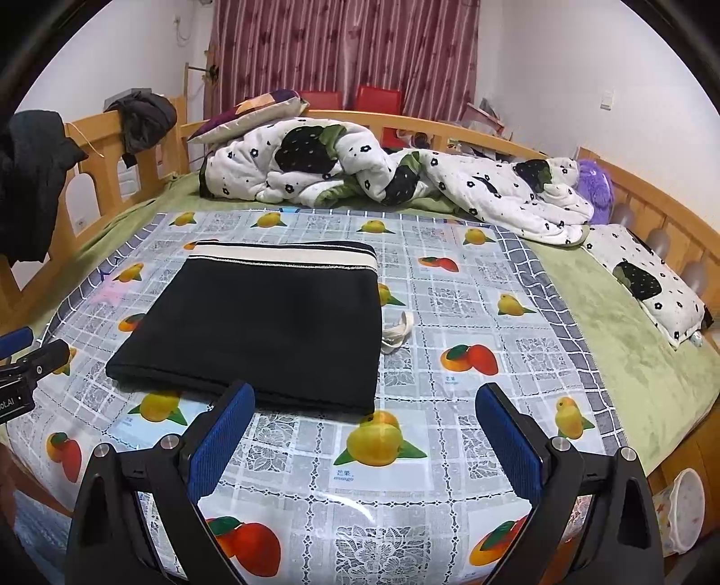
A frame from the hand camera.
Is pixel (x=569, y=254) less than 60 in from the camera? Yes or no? yes
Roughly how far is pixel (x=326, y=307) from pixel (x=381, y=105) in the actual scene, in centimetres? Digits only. 215.1
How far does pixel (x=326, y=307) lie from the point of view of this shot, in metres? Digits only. 0.330
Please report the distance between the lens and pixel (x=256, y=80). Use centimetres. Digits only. 160.7
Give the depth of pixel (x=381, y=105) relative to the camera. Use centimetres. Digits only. 176.9
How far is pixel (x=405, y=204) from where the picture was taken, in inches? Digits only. 30.1
